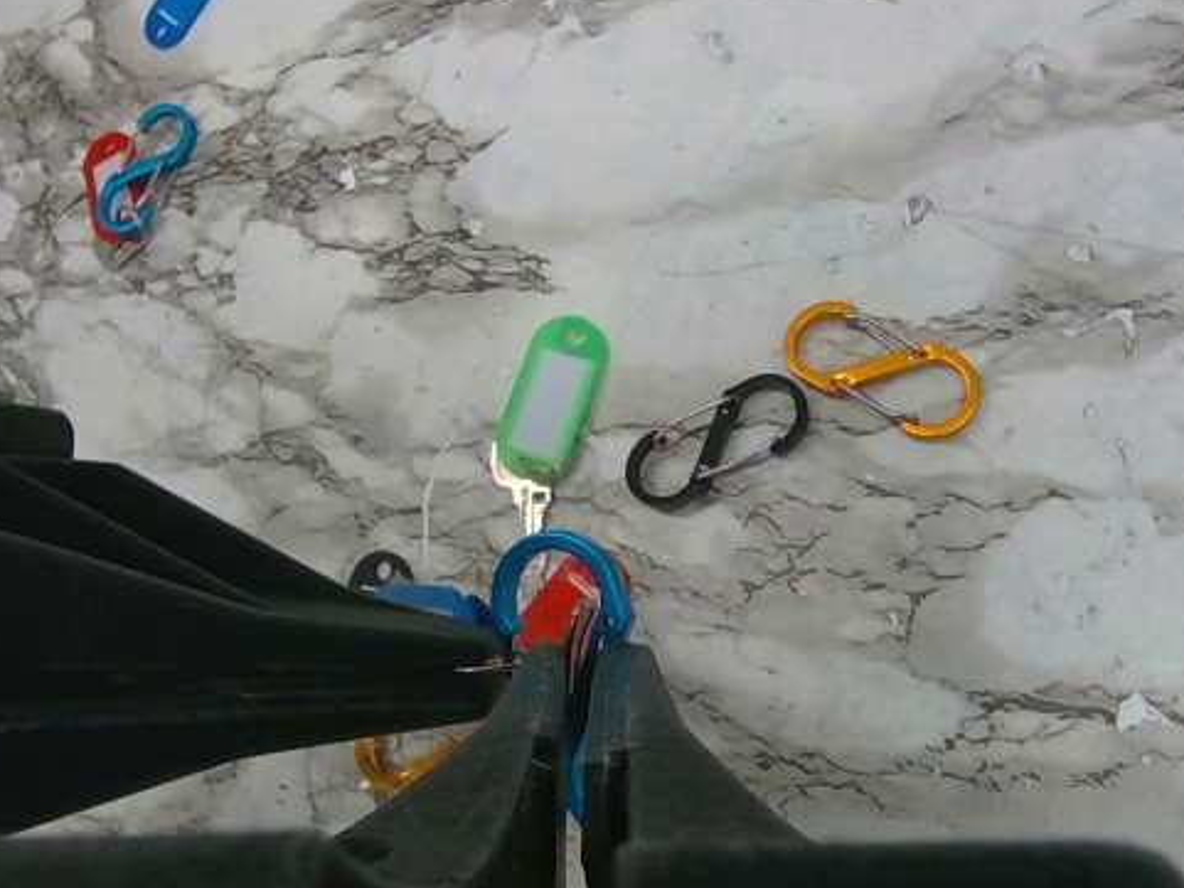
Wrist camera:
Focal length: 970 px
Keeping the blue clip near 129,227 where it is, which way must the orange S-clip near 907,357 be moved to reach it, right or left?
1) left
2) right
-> 1) left
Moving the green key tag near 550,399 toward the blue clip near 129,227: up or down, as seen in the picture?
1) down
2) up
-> 2) up
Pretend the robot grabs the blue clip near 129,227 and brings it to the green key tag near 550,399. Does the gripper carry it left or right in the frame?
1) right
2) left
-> 1) right
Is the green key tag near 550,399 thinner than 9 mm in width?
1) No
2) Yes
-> 1) No
